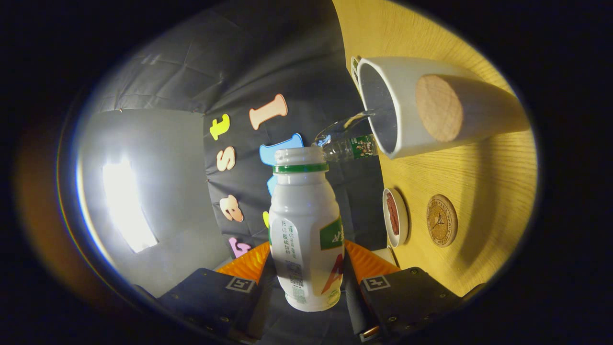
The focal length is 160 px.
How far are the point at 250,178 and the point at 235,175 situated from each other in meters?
0.15

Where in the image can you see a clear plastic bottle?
(347, 143)

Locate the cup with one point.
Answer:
(421, 110)

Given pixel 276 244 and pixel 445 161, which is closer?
pixel 276 244

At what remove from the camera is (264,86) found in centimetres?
84.4

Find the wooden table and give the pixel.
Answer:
(479, 182)

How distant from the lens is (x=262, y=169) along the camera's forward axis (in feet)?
3.12

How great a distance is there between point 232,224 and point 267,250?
1.21 m

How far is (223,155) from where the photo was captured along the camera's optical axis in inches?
43.35

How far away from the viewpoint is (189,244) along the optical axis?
40.82 inches

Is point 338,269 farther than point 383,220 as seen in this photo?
No

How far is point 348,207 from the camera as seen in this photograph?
2.434ft

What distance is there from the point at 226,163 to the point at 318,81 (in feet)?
3.06

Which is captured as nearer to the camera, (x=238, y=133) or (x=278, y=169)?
(x=278, y=169)

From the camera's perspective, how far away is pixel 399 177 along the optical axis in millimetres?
344

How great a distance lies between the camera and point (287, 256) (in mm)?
94

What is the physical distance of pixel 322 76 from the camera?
0.73m

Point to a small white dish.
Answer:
(395, 216)

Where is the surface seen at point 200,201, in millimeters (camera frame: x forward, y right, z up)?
(1244, -1078, -249)

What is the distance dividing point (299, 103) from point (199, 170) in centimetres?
121.1

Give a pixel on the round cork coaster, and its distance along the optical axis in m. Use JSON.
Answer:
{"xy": [441, 220], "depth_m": 0.141}

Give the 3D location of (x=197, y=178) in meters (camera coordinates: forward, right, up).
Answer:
(1.255, -1.115, 0.008)
